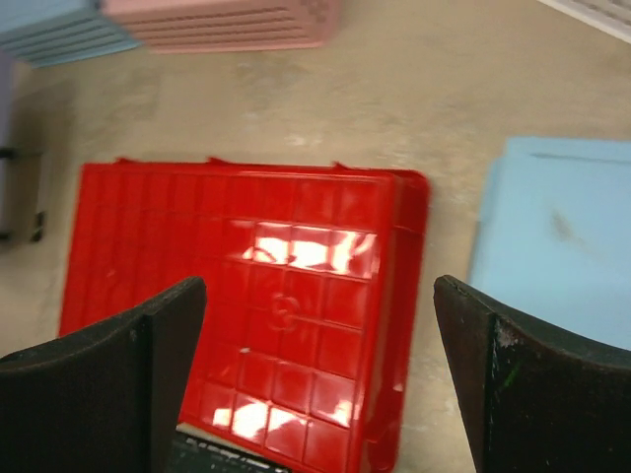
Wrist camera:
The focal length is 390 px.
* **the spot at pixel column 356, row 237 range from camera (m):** 0.317
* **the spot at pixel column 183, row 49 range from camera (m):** 0.516
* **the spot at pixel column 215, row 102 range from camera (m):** 0.492
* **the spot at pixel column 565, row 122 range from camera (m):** 0.325
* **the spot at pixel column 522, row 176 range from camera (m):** 0.260
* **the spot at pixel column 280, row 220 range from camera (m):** 0.350
